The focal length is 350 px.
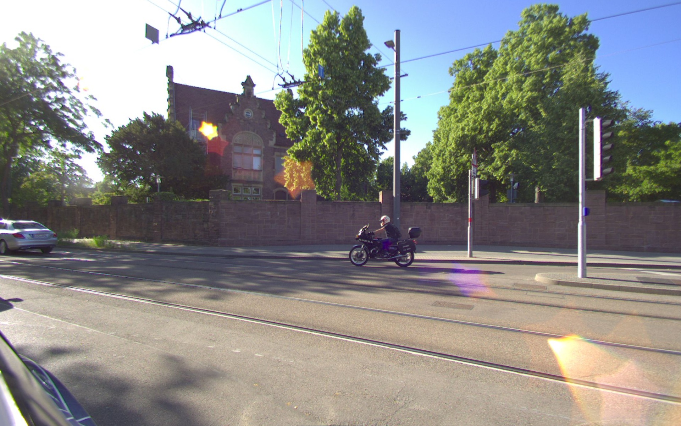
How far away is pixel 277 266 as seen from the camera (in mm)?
11701

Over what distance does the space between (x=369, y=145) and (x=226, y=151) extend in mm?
21076

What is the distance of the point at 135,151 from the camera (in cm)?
2687

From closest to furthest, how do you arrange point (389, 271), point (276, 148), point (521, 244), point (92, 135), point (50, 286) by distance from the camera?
point (50, 286), point (389, 271), point (521, 244), point (92, 135), point (276, 148)

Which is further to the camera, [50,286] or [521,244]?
[521,244]

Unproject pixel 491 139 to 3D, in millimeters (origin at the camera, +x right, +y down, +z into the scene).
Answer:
(16056, -7206, 36400)

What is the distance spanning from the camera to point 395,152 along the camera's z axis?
17.6m

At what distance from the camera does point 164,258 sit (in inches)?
575

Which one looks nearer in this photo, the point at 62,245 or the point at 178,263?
the point at 178,263

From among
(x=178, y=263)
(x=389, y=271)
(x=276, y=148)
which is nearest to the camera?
(x=389, y=271)

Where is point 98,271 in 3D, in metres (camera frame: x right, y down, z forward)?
(-7.01, 1.70, 10.47)

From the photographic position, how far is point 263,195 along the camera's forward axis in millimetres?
42452

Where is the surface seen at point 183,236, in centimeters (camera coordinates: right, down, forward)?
(-819, 131, 1906)

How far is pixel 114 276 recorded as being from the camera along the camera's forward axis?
945cm

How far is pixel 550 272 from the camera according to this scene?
9.90 meters

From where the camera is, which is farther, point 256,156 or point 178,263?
point 256,156

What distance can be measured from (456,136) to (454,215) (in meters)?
16.8

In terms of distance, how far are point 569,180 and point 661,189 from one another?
7845 millimetres

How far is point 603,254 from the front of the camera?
14.4 metres

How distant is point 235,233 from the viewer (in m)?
17.5

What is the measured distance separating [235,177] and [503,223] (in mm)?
30960

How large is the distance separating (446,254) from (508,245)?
502 centimetres

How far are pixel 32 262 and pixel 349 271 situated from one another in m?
11.3
